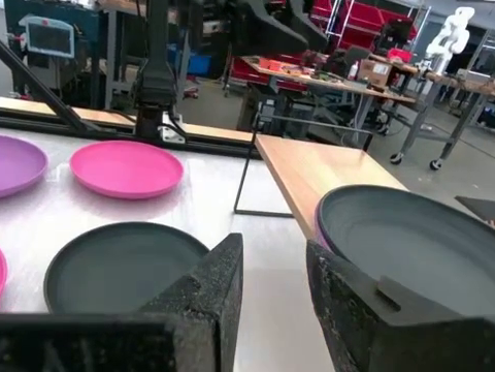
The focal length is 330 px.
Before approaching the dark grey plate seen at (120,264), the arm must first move 15 centimeters left and 17 centimeters down.
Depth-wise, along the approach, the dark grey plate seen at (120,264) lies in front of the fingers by 25 centimeters.
